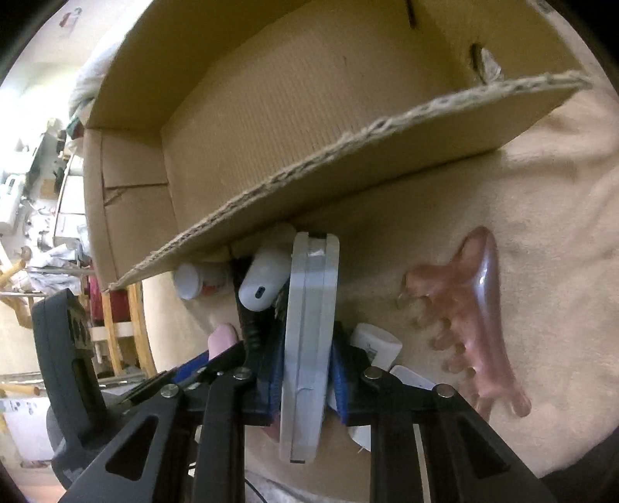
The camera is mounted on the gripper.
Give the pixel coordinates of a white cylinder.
(376, 345)
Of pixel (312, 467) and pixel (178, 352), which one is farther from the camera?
pixel (178, 352)
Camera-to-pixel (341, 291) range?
0.131 metres
